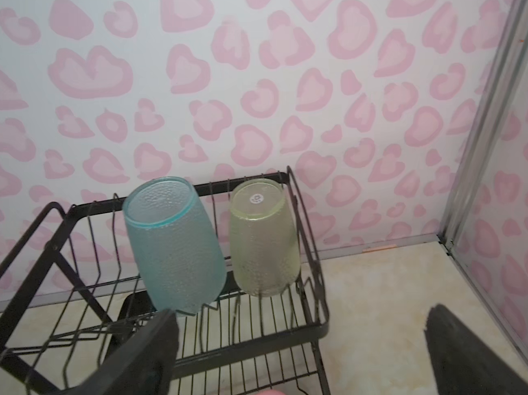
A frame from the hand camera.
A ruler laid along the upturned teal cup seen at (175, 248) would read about 12.7 centimeters.
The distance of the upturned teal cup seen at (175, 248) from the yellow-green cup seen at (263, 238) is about 7.4 centimeters.
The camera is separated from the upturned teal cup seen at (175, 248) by 22.9 centimeters.
